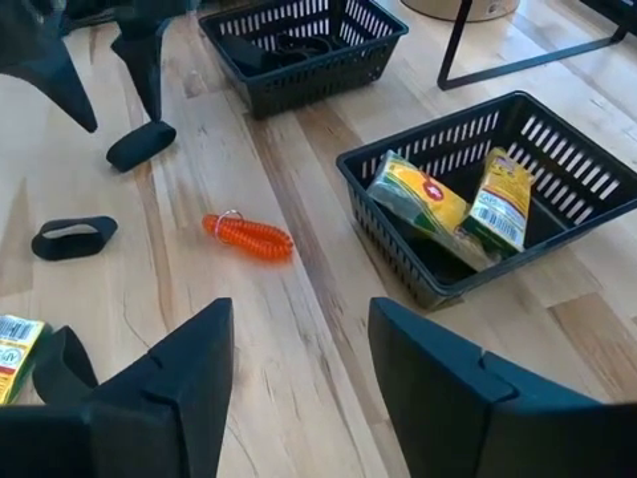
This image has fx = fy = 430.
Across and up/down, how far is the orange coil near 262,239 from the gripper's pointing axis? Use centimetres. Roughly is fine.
left 2 and down 5
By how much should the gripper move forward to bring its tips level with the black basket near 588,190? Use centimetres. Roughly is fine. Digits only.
18
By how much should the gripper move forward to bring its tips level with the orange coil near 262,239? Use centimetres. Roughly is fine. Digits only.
18
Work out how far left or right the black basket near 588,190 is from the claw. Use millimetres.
right 198
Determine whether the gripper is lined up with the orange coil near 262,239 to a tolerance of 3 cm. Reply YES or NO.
NO
